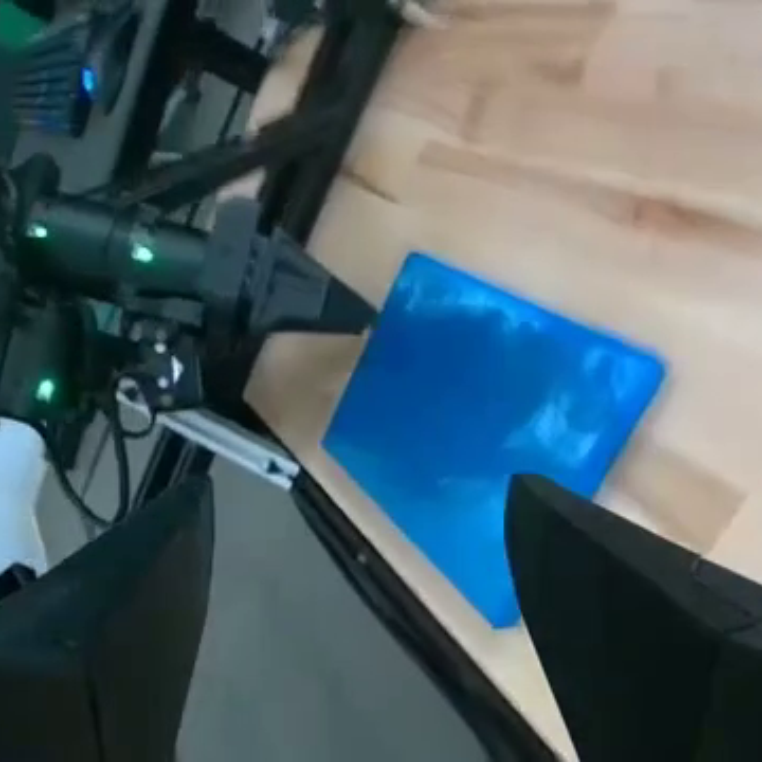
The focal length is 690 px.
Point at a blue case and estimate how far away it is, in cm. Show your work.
Position in the image: (498, 392)
Opposite edges: (421, 546), (540, 307)
Size in pixels = √((540 − 421)² + (546 − 307)²) = 267 px
Real size ≈ 13.9 cm
Depth = focal length × real size / size in pixels = 690 × 13.9 / 267 = 35.9 cm
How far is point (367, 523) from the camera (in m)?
0.415
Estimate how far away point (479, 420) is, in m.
0.358
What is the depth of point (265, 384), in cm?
54.4
